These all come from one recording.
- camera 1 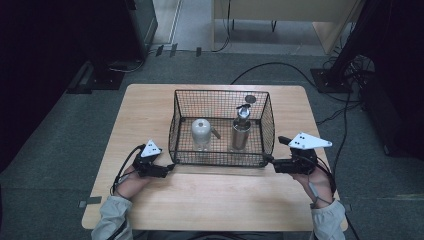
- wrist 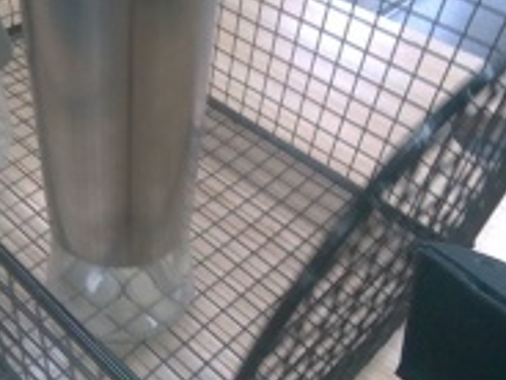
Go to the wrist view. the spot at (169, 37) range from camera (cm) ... 15.4
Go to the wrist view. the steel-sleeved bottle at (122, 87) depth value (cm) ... 15.8
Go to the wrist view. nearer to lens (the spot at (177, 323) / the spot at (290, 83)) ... spot at (177, 323)
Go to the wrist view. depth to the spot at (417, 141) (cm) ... 11.1
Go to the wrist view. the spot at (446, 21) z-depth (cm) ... 181.0
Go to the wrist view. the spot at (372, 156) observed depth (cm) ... 37.3
